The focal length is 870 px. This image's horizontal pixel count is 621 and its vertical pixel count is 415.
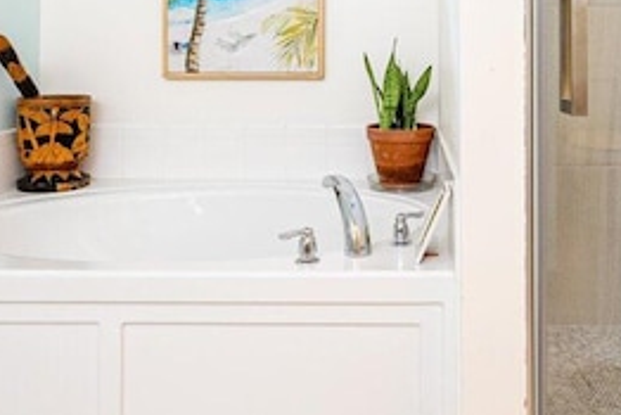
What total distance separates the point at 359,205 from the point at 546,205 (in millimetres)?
543

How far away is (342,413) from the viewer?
200 cm

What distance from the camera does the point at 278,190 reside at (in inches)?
121

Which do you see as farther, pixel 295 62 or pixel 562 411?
pixel 295 62

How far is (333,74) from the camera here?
3.28 m

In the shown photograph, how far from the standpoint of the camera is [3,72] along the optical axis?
3.19m

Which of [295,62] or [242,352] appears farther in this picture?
[295,62]

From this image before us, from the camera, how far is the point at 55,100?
10.3ft

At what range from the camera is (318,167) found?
3313 millimetres

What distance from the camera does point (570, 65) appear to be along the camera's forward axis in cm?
166

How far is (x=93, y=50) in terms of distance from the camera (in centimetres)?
338

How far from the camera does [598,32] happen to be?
65.4 inches

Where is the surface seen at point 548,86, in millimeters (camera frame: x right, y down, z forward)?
(477, -240, 1683)

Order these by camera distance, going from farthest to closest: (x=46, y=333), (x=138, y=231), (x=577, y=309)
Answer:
(x=138, y=231) → (x=46, y=333) → (x=577, y=309)

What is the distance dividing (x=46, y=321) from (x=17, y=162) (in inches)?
53.1

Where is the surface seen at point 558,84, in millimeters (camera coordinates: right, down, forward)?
(498, -246, 1685)

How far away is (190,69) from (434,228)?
153 centimetres

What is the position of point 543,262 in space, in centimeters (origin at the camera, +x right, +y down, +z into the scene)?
(47, 11, 172)

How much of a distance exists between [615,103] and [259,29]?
1.84 metres

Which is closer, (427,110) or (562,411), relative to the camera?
(562,411)

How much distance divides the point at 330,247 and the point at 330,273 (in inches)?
37.6

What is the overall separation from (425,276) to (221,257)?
4.23 feet

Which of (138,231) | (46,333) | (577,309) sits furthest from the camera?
(138,231)
